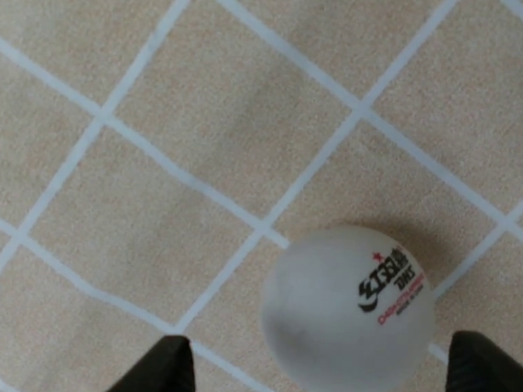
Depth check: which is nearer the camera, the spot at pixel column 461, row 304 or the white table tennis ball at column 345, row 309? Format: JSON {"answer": "white table tennis ball at column 345, row 309"}
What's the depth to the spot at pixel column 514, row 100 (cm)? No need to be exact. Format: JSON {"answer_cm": 15}
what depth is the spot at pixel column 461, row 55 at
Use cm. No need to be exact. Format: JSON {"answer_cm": 15}
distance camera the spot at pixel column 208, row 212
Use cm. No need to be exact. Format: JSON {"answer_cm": 17}
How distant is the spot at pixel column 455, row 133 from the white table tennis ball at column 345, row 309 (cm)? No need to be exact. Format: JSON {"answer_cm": 6}
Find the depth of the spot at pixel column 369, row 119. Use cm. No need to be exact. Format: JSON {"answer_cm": 16}
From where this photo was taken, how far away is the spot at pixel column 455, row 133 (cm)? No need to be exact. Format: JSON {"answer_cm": 16}
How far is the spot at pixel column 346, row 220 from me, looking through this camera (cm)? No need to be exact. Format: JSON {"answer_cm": 17}
